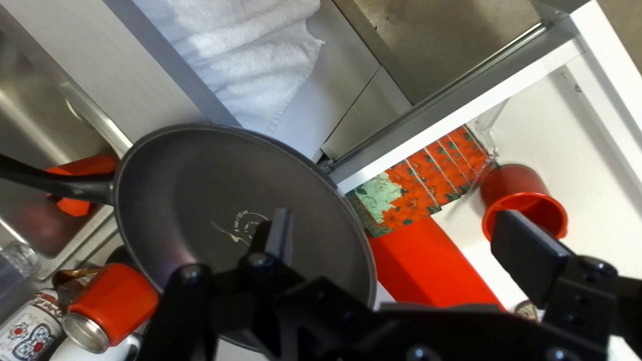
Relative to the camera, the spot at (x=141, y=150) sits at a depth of 380 millimeters.
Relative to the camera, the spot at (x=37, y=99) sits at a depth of 722 millimeters.
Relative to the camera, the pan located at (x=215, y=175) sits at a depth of 429 millimeters.
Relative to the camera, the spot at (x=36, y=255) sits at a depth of 660 millimeters.
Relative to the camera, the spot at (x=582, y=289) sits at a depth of 97 millimeters.
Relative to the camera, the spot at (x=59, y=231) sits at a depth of 689 millimeters.
